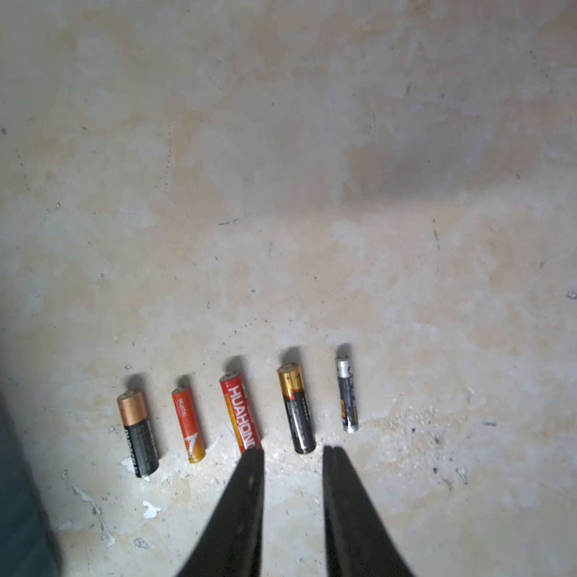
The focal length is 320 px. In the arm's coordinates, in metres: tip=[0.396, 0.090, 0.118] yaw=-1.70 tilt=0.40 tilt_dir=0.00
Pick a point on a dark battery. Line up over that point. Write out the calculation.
Dark battery: pixel (290, 371)
Spot straight below the gripper: (294, 366)
Gap right in the image: about -0.003 m
Gap up in the image: about -0.002 m
Image right, in the arm's axes = (cos(yaw), sin(yaw)) = (cos(-1.70), sin(-1.70)) = (-0.129, -0.992)
Image up, in the arm's axes = (-sin(yaw), cos(yaw)) = (0.992, -0.129)
Move = gap right * image right + gap up * image up = -0.003 * (-0.129, -0.992) + (-0.002) * (0.992, -0.129) = (-0.002, 0.003) m
Target = tip + move = (0.396, 0.090) + (-0.002, 0.003) = (0.394, 0.093) m
Length of the move = sqrt((-0.002)^2 + 0.003^2) = 0.004 m
Lined up before the move (within 0.02 m)? 0.004 < 0.02, so yes
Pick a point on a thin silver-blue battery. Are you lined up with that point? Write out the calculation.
Thin silver-blue battery: pixel (344, 365)
Spot straight below the gripper: (294, 366)
Gap right in the image: about 0.029 m
Gap up in the image: about 0.001 m
Image right, in the arm's axes = (cos(yaw), sin(yaw)) = (cos(-1.70), sin(-1.70)) = (-0.129, -0.992)
Image up, in the arm's axes = (-sin(yaw), cos(yaw)) = (0.992, -0.129)
Move = gap right * image right + gap up * image up = 0.029 * (-0.129, -0.992) + 0.001 * (0.992, -0.129) = (-0.003, -0.029) m
Target = tip + move = (0.396, 0.090) + (-0.003, -0.029) = (0.393, 0.061) m
Length of the move = sqrt((-0.003)^2 + (-0.029)^2) = 0.029 m
Lined up (within 0.02 m)? 0.029 >= 0.02, so no
